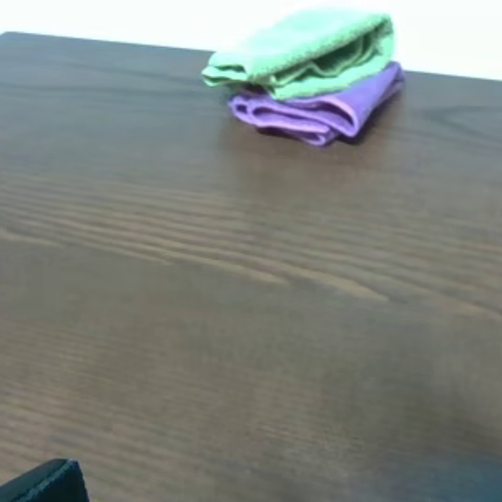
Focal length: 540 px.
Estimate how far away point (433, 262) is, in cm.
35.1
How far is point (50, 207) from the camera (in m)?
0.391
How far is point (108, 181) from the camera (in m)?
0.415
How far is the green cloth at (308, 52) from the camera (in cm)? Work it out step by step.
Physical span ≈ 16.9 cm
Opposite edges: (203, 74), (393, 36)
Span in pixels = √((393 - 203)² + (74 - 36)²) = 194 px
Depth = focal length × physical span / span in pixels = 540 × 16.9 / 194 = 47.0 cm
